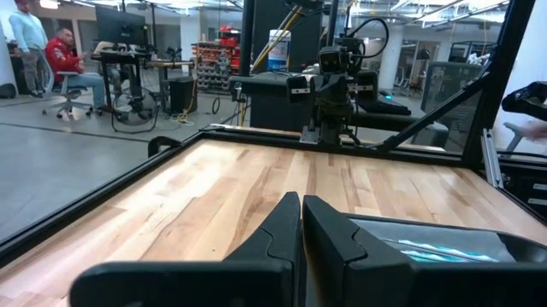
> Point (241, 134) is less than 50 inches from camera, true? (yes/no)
Yes
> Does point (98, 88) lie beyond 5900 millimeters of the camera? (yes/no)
No
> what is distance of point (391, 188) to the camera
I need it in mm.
I'd estimate 552 millimeters.
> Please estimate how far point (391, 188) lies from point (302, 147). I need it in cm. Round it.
26 centimeters
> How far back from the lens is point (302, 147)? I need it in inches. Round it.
It's 29 inches away.
